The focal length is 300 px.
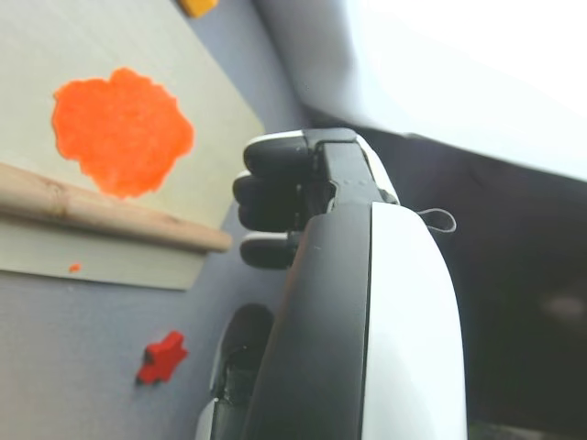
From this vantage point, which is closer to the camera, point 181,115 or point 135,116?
point 135,116

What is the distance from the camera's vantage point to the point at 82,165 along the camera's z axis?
0.685 ft

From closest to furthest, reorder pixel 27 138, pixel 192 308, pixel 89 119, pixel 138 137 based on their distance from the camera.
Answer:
pixel 27 138 → pixel 89 119 → pixel 138 137 → pixel 192 308

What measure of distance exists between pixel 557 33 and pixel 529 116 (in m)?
0.11

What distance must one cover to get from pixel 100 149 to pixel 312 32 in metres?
0.25

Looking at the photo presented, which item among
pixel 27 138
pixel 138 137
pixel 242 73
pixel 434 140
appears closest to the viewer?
pixel 27 138

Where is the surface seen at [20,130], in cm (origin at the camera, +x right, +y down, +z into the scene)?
(-17.9, -6.1, 17.1)

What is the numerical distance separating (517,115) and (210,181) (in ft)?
1.21

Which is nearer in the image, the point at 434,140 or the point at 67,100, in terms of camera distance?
the point at 67,100

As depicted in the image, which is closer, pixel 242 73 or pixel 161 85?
pixel 161 85

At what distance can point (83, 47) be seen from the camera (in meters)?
0.18

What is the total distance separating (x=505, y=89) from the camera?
1.041 feet

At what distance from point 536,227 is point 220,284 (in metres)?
0.53

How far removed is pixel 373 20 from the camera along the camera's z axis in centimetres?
29.2

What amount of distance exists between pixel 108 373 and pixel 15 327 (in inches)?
4.68

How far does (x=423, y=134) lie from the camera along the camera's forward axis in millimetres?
447

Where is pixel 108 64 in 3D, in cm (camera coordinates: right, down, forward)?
(-14.7, -11.8, 20.3)

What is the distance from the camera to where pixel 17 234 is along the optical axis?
0.19 metres

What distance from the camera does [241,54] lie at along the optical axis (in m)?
0.32

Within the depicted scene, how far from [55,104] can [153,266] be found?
166mm

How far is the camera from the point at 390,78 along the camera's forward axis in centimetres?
36.0

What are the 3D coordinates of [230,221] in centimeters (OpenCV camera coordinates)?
(-11.3, -1.3, 39.1)

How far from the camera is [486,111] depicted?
35.9 cm
